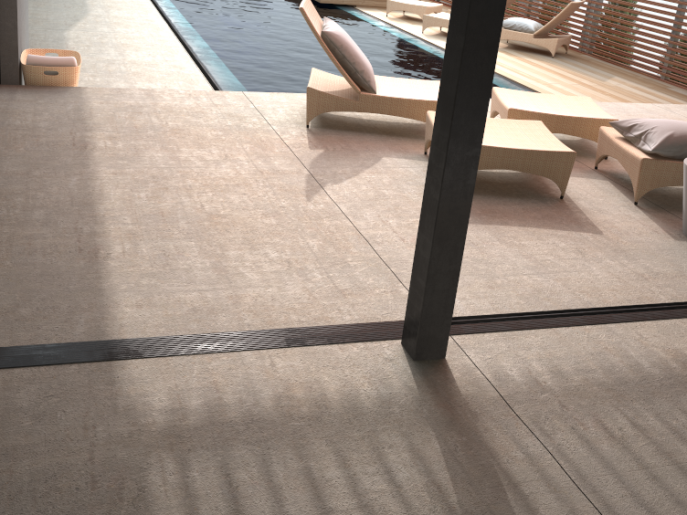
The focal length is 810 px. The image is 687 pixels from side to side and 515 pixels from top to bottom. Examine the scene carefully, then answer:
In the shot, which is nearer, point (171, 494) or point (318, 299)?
point (171, 494)

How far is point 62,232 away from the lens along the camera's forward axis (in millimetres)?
3591

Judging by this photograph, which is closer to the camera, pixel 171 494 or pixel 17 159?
pixel 171 494

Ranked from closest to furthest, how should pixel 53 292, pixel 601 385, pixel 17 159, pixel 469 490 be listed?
pixel 469 490 → pixel 601 385 → pixel 53 292 → pixel 17 159

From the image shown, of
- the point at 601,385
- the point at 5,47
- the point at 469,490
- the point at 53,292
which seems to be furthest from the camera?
the point at 5,47

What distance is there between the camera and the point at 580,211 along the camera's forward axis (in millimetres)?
4609

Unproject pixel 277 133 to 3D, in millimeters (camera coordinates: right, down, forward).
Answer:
(-447, -834, 5387)

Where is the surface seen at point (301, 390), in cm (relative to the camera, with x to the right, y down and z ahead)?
(-14, 43, 265)

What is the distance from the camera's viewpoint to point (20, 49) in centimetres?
606

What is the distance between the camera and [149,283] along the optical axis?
324cm

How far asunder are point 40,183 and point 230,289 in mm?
1452

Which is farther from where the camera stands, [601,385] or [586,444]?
[601,385]

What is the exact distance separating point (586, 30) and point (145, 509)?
11.6 m

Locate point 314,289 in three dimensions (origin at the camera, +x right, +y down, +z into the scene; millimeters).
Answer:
(-119, 128, 3360)

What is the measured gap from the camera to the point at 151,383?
102 inches

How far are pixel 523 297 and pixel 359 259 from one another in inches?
29.1

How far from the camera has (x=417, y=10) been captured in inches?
535

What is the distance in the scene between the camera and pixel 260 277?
11.2 feet

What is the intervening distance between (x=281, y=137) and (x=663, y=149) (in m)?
2.37

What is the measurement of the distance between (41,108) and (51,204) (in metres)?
1.77

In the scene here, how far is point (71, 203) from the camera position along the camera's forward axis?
12.8 feet

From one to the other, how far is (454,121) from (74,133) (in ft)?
10.3

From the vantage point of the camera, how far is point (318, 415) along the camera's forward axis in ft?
8.34
